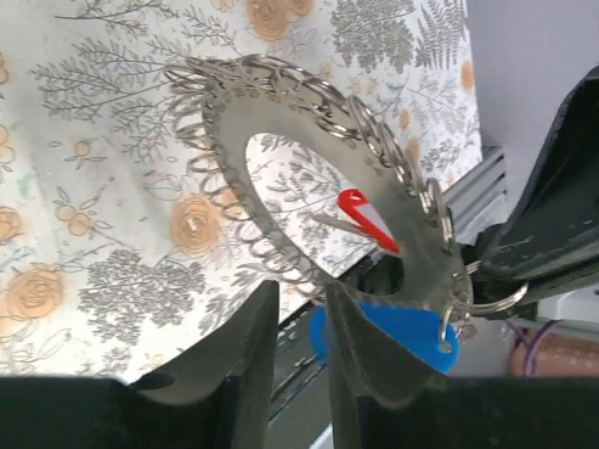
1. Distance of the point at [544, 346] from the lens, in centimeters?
81.3
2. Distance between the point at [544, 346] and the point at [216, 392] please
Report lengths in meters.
0.889
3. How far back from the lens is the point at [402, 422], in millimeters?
45
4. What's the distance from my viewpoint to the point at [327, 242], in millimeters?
429
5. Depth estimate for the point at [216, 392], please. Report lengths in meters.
0.066
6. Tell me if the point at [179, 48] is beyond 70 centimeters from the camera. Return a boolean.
false
